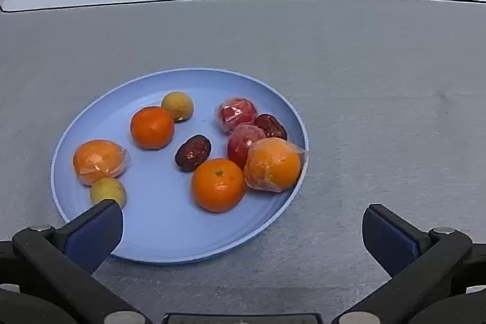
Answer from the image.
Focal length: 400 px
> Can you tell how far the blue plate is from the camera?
~272 mm
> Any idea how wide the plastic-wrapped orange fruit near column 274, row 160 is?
~37 mm
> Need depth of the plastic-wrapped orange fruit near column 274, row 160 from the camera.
~264 mm
